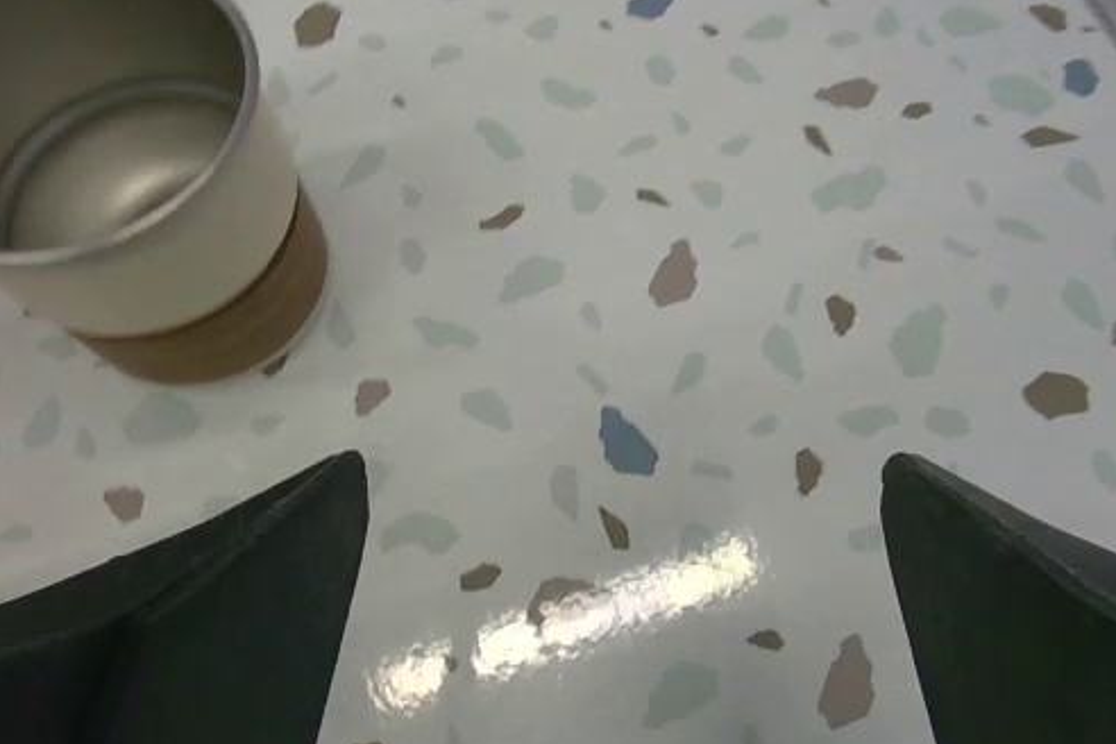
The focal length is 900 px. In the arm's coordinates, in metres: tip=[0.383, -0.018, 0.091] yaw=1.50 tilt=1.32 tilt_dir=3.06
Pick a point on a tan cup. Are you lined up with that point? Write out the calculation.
Tan cup: at (91, 153)
Going straight down, the gripper lands at: (616, 583)
Error right in the image ≈ -0.134 m
Error up in the image ≈ 0.100 m
Image right, in the arm's axes = (cos(yaw), sin(yaw)) = (cos(1.50), sin(1.50)) = (0.071, 0.997)
Image up, in the arm's axes = (-sin(yaw), cos(yaw)) = (-0.997, 0.071)
Move = error right × image right + error up × image up = -0.134 × (0.071, 0.997) + 0.100 × (-0.997, 0.071) = (-0.109, -0.126) m
Target = tip + move = (0.383, -0.018) + (-0.109, -0.126) = (0.274, -0.144) m
Distance to move = √((-0.109)² + (-0.126)²) = 0.167 m
Lined up (within 0.02 m)? 0.167 ≥ 0.02, so no
